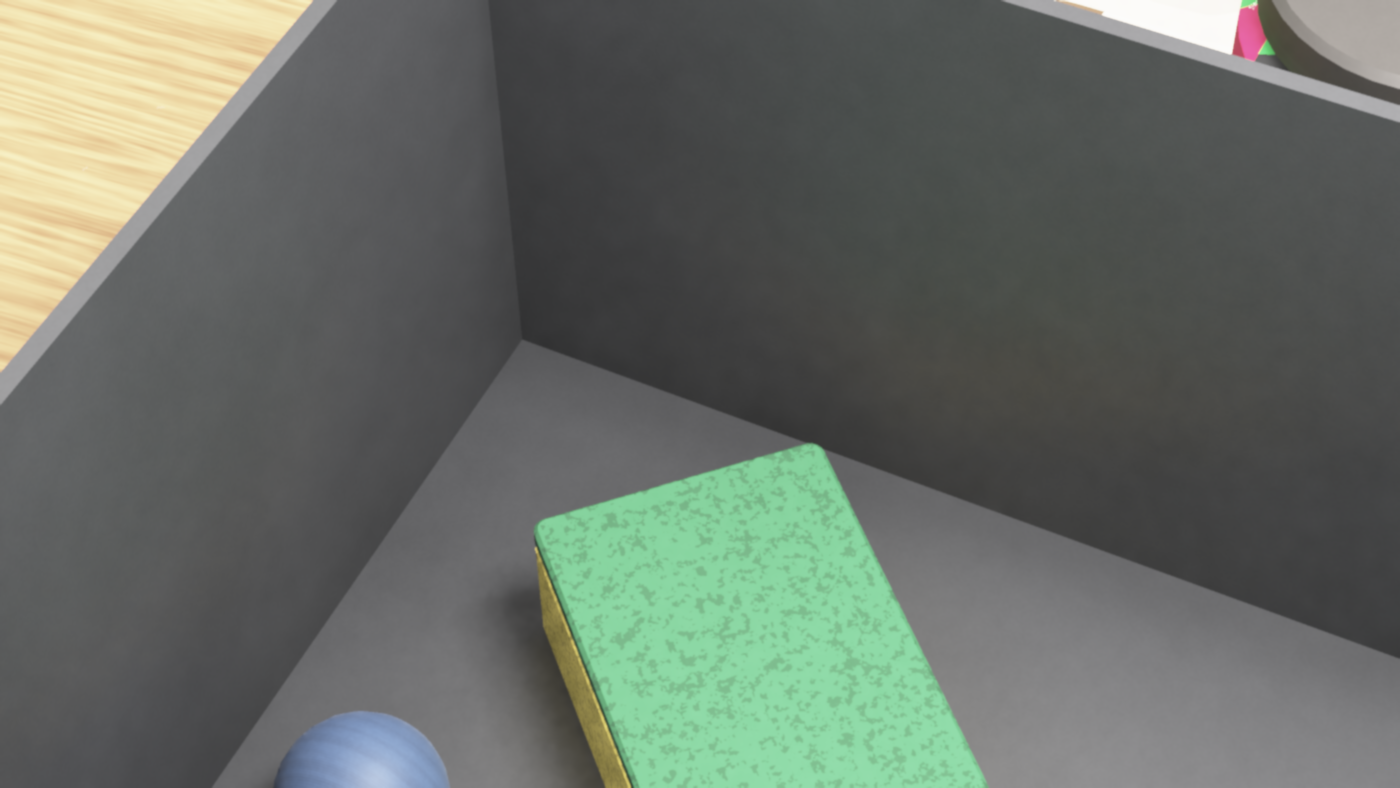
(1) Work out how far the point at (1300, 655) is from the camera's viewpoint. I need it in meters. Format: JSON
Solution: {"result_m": 0.672}
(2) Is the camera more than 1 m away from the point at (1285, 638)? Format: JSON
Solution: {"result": false}
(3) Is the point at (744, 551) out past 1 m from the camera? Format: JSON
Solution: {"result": false}
